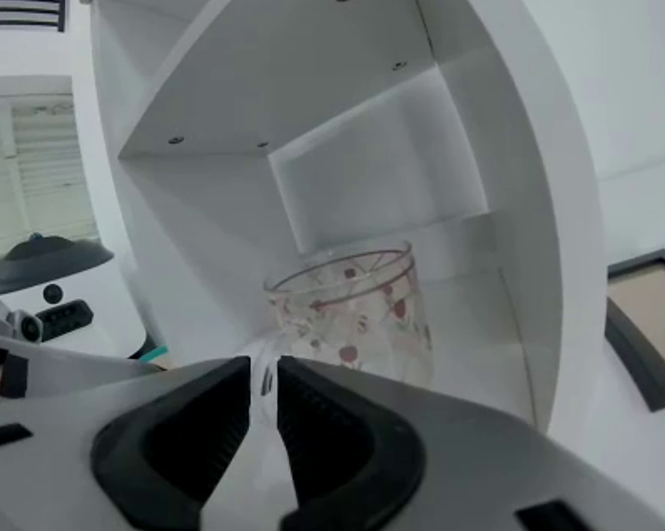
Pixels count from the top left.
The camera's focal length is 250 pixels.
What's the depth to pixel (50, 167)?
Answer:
1603 mm.
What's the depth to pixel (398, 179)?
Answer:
309 mm.
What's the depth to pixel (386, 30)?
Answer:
143 mm.
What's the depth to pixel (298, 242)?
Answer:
390 mm.
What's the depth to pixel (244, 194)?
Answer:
302 mm.
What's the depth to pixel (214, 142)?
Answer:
231 mm.
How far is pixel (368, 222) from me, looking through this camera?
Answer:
343 mm.
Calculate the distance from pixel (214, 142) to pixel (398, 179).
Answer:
224 mm.
